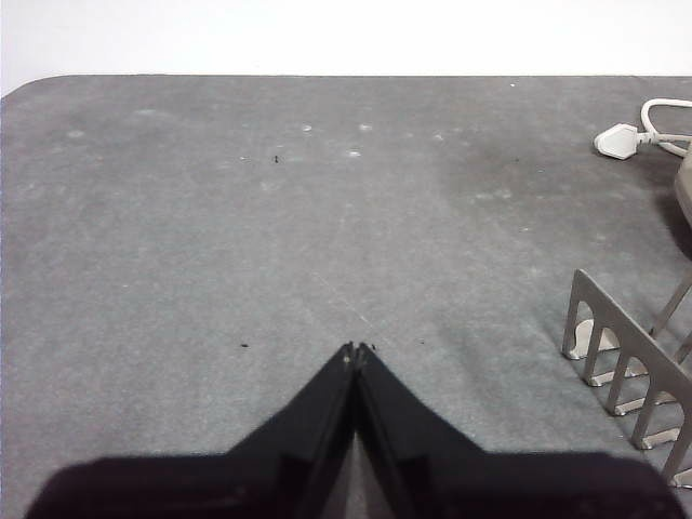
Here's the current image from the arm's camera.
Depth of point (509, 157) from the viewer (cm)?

The camera is 48.6 centimetres from point (509, 157).

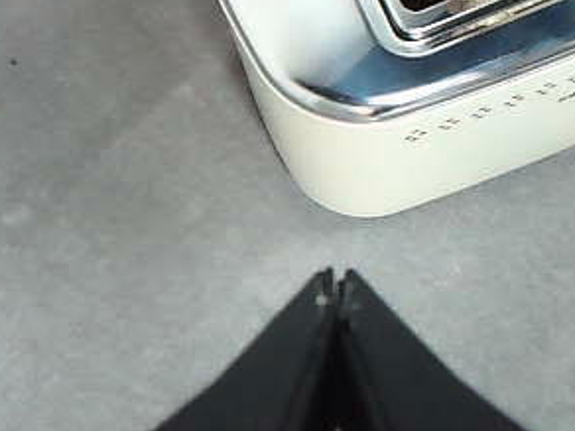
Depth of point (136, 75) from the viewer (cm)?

The camera is 51.2 centimetres from point (136, 75).

